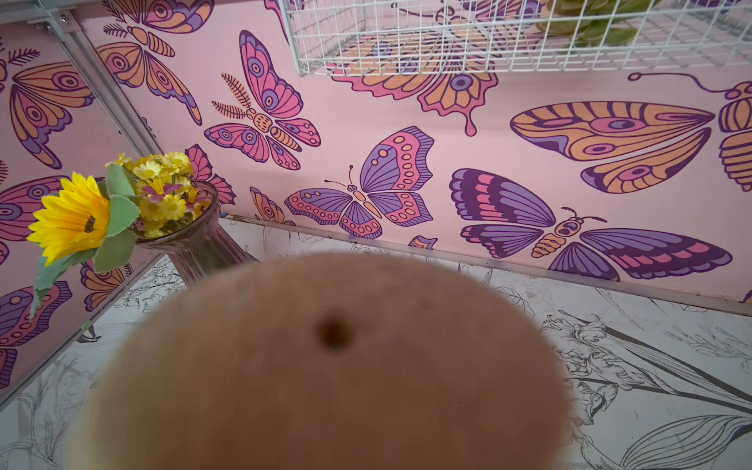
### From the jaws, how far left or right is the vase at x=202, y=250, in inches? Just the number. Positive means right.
-7.6

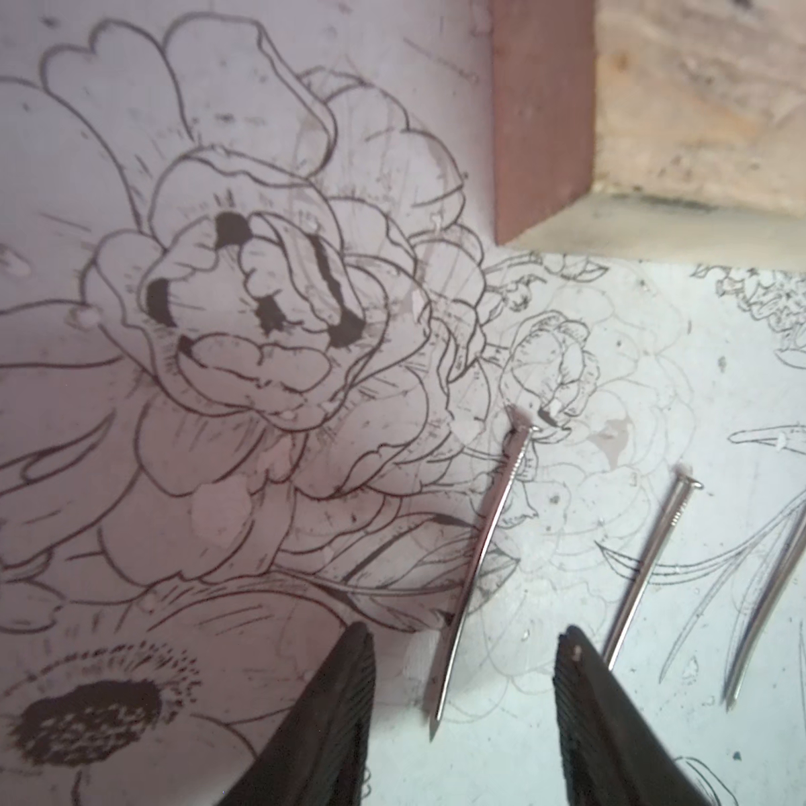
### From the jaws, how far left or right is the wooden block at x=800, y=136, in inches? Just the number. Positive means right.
2.7

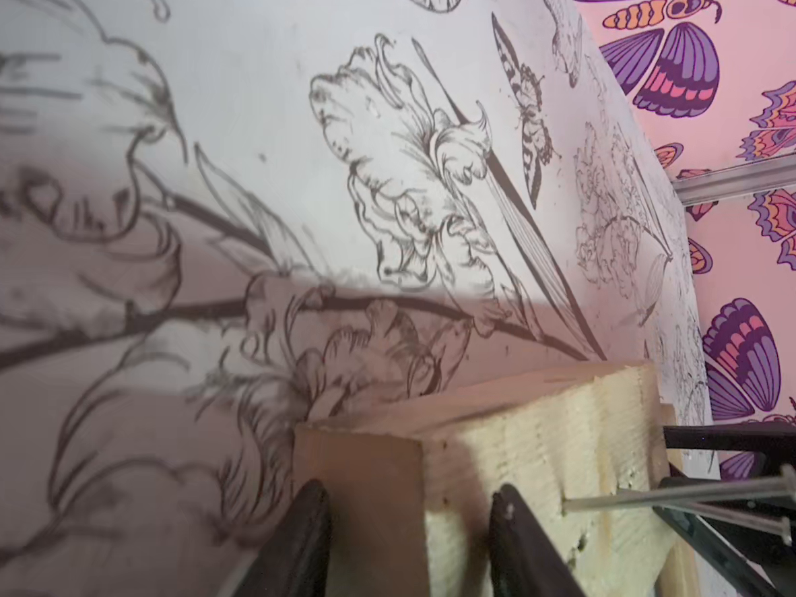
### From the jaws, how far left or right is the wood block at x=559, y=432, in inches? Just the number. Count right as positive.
1.6

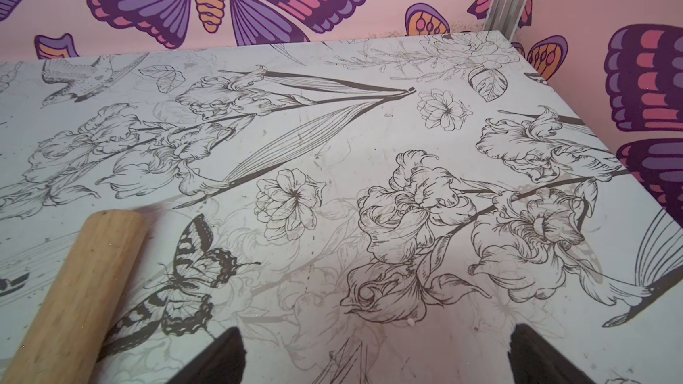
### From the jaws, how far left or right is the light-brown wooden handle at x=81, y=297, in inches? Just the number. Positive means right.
-6.5

